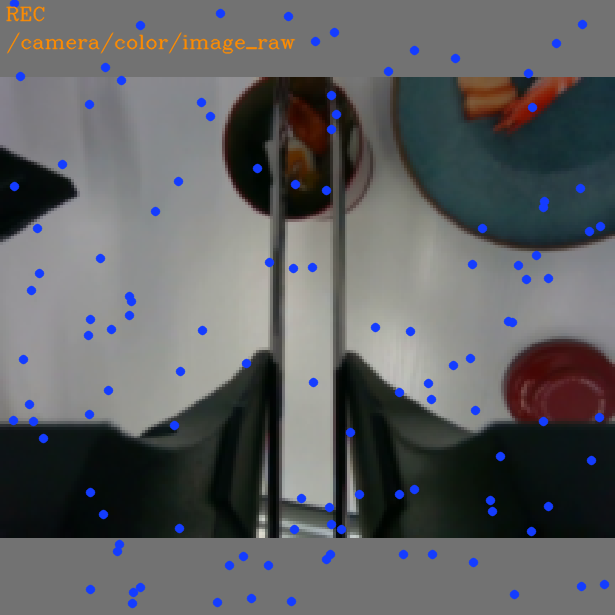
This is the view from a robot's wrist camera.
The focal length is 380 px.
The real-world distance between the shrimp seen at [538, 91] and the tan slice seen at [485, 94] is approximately 0.033 metres.
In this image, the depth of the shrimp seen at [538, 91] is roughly 0.249 metres.
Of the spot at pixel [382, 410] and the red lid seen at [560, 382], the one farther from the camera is the red lid seen at [560, 382].
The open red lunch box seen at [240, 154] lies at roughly 0.240 metres from the camera.
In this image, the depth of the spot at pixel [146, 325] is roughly 0.387 metres.
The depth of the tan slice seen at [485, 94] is 0.258 metres.
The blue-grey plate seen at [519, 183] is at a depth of 0.274 metres.
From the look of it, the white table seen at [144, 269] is 0.372 metres from the camera.
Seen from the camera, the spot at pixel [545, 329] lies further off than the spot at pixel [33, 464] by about 0.272 metres.
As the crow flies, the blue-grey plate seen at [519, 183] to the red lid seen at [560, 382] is 0.155 metres.
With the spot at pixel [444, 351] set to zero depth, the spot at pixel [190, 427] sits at -0.251 metres.
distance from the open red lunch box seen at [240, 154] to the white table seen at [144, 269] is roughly 0.188 metres
